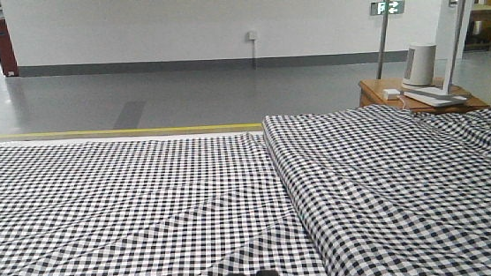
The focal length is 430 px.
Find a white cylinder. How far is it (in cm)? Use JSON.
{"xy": [419, 72], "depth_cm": 191.6}
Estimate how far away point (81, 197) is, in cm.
112.6
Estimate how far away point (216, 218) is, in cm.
101.5
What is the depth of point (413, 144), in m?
1.15
